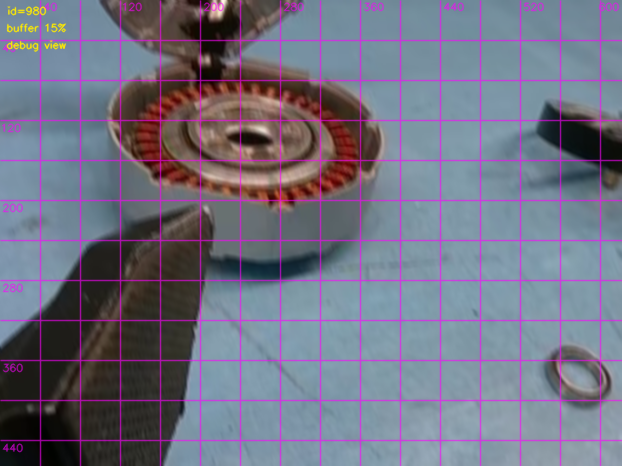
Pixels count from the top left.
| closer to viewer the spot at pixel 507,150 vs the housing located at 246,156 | The housing located at 246,156. |
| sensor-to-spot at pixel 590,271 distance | 9.7 inches. |
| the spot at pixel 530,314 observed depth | 8.8 inches. |
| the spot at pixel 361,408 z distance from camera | 7.2 inches. |
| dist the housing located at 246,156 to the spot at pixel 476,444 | 4.4 inches. |
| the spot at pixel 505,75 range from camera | 14.9 inches. |
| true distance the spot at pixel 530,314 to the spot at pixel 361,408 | 3.0 inches. |
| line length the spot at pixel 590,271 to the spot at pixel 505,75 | 6.9 inches. |
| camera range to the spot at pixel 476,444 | 7.1 inches. |
